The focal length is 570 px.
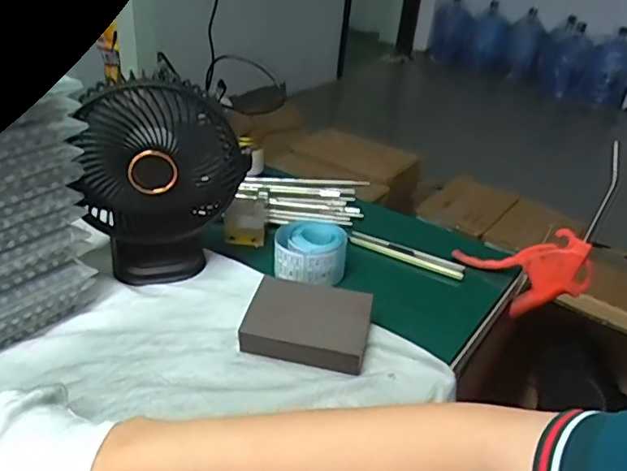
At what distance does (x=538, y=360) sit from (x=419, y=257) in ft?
0.864

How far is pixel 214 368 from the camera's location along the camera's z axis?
0.442m

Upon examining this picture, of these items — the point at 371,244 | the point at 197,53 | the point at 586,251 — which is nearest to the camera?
the point at 586,251

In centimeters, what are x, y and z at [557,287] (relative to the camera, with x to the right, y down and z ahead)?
(22.9, 4.9, 53.5)

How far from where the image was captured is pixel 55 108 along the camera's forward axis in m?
0.407

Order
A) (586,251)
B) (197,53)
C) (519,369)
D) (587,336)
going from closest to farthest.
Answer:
(586,251), (587,336), (519,369), (197,53)

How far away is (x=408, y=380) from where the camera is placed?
0.439 meters

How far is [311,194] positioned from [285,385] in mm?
314

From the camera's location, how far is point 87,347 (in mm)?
455

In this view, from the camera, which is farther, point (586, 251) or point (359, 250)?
point (359, 250)

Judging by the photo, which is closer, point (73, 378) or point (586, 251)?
point (73, 378)

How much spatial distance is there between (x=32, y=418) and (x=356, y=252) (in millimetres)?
359

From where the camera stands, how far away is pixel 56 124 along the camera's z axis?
411mm

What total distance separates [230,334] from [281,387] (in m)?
0.075

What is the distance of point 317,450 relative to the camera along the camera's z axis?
287 millimetres

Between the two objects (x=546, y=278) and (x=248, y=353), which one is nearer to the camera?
(x=248, y=353)

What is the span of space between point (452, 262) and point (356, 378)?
0.657 feet

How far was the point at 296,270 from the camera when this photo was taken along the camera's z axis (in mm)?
531

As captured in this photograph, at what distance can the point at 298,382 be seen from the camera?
429 millimetres

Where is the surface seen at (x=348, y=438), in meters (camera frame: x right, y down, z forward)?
(0.018, 0.102, 0.287)

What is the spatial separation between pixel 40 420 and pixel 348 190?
0.451 metres

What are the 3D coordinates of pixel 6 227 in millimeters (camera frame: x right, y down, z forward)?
(-221, -6, 410)

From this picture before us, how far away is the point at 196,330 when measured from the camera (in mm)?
478
